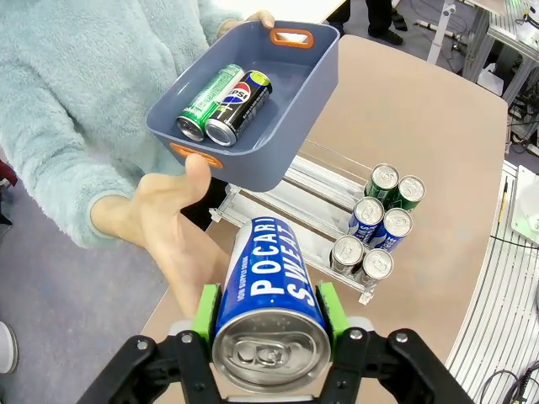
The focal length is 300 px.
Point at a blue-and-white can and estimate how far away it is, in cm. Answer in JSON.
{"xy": [367, 215], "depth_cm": 49.2}
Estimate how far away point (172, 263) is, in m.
0.25
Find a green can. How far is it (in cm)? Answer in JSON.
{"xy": [194, 117], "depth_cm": 42.4}
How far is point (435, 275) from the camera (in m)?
0.57
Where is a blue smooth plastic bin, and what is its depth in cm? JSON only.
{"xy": [274, 56], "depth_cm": 52.6}
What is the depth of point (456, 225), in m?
0.60
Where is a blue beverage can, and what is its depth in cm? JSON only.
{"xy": [397, 223], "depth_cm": 47.8}
